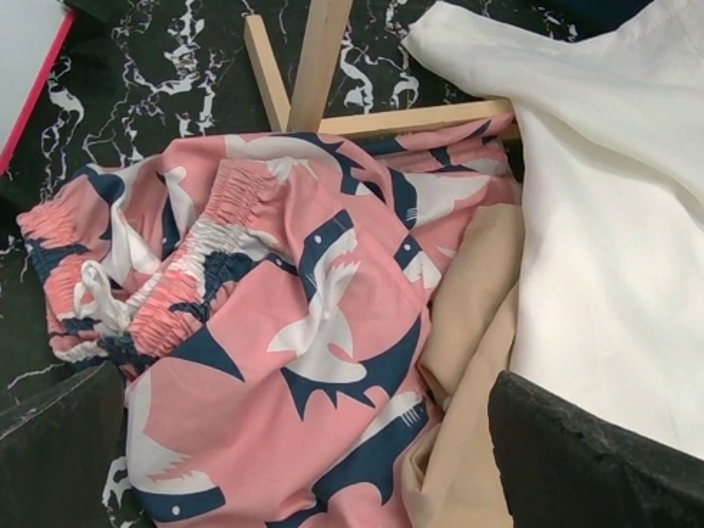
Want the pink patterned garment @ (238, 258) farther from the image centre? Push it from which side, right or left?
right

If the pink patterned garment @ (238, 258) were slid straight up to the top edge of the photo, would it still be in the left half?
yes

